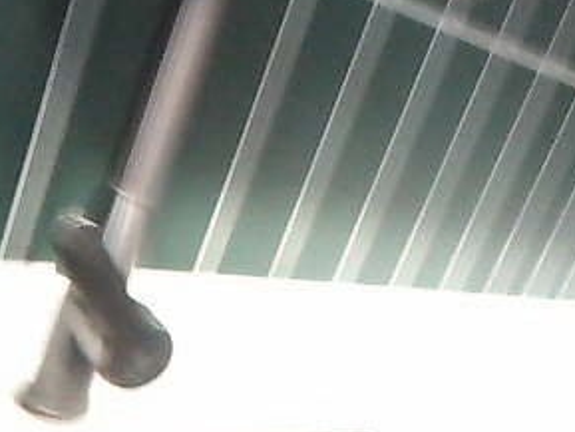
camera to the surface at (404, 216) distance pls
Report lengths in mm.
about 797 mm
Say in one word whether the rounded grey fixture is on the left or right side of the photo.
Left
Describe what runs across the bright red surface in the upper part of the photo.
The surface is dark green rather than red, and pale slanted strips run across it.
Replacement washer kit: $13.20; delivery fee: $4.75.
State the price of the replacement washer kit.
The replacement washer kit costs $13.20.
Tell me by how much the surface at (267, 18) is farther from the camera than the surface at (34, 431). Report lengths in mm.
about 116 mm
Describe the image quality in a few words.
Blurry, with an overexposed lower area.
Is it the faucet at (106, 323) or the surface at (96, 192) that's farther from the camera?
the surface at (96, 192)
